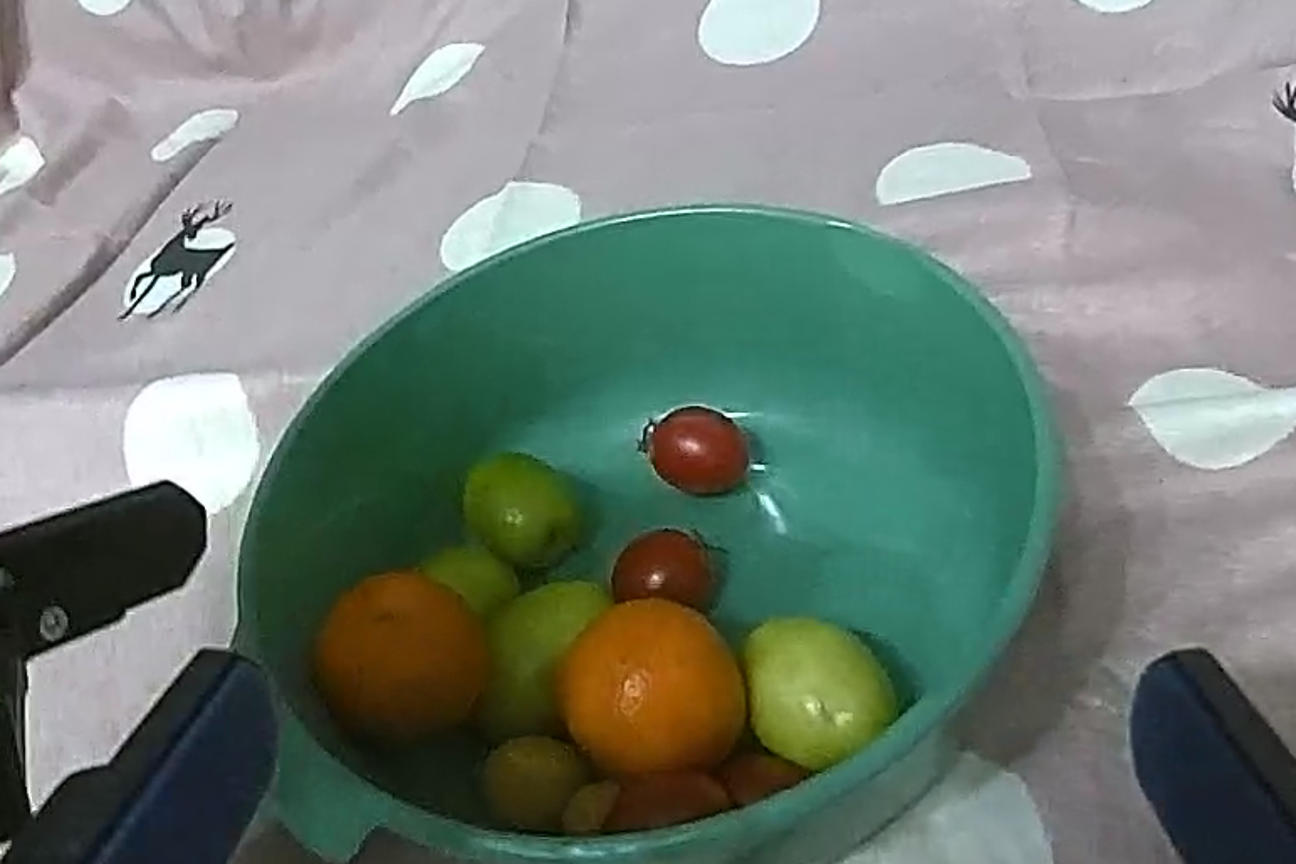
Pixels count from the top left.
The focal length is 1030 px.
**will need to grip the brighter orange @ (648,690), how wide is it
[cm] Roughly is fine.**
4 cm

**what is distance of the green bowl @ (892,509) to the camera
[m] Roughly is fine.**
0.30 m

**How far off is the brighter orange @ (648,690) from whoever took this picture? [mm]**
225 mm

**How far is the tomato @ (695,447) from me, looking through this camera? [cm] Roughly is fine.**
31 cm

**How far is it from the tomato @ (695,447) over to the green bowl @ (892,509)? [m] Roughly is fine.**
0.06 m

